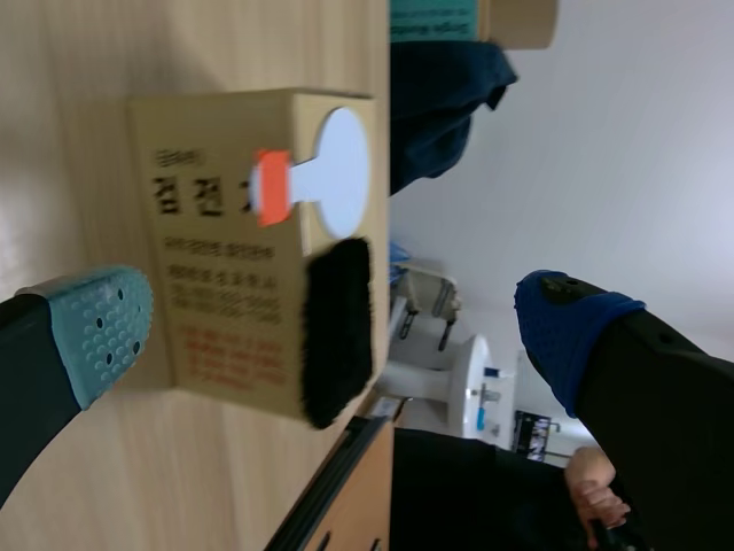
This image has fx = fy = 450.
1. Say whether the spot at pixel (x=467, y=431) sits closer to the lens than the spot at pixel (x=671, y=435) does. Write 1 for yes and 0 for no.
0
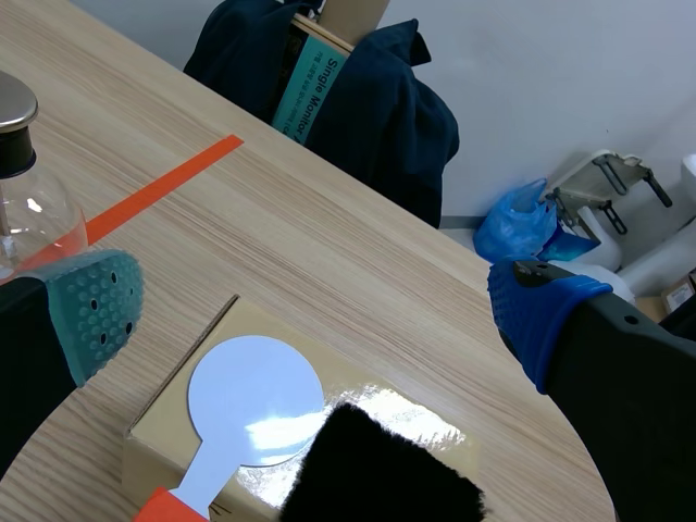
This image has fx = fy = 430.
2. Say whether the spot at pixel (x=418, y=164) sits closer to the lens than the spot at pixel (x=339, y=98) does. Write 1 for yes and 0 for no.
0
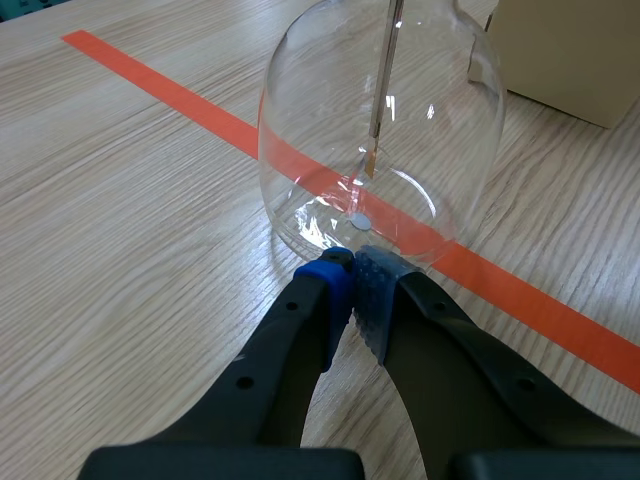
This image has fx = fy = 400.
3. Say whether the spot at pixel (x=438, y=130) sits closer to the lens than the spot at pixel (x=257, y=409) does. Write 1 for yes and 0 for no.
0
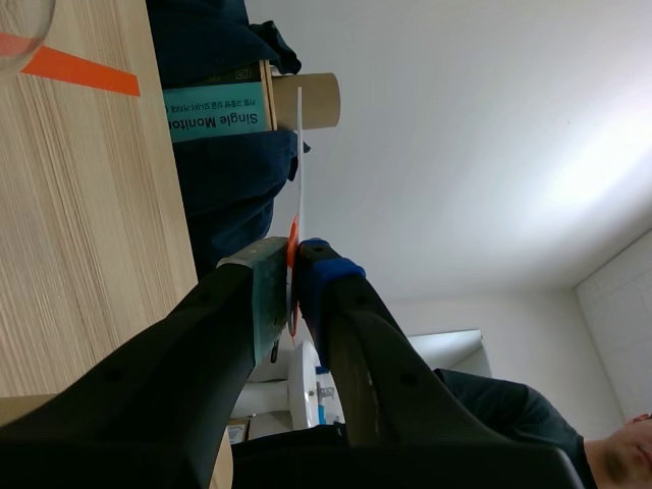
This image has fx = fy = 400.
4. Say whether the spot at pixel (x=594, y=311) sits closer to the lens than the spot at pixel (x=367, y=73) does. Write 1 for yes and 0 for no.
0
